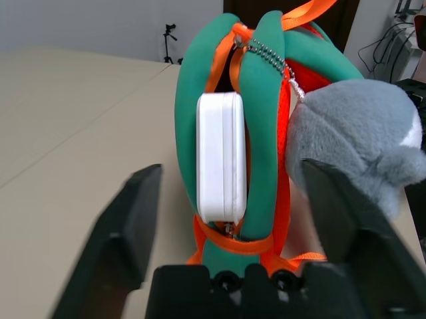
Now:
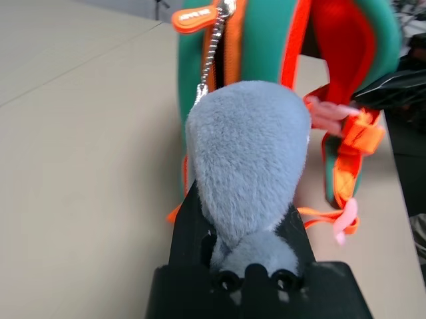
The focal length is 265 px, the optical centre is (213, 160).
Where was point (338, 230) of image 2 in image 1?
hidden
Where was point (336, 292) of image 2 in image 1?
on the gripper
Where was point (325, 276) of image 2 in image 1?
on the gripper
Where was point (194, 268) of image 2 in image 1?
on the gripper
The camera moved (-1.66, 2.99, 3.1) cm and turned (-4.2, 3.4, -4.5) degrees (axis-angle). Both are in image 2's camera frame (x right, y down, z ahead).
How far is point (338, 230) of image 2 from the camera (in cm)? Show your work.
In image 1: hidden, so can't triangulate
Depth ≈ 21.4 cm
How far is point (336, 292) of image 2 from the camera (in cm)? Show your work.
In image 1: it moves with the camera, so can't triangulate
Depth ≈ 5.7 cm
